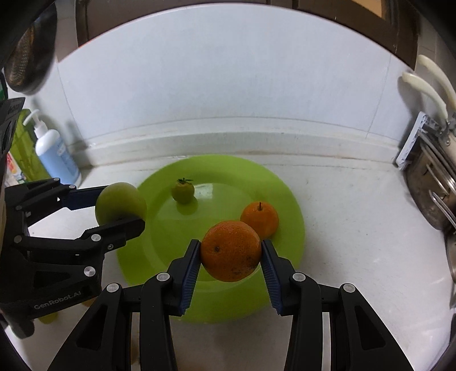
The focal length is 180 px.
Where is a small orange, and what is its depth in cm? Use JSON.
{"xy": [230, 251], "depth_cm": 10.2}
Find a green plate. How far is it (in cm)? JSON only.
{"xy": [227, 183], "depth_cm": 24.5}
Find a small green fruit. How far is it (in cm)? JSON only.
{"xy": [119, 201], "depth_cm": 12.0}
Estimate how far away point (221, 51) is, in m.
0.178
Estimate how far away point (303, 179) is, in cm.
26.1
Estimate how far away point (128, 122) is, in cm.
25.2
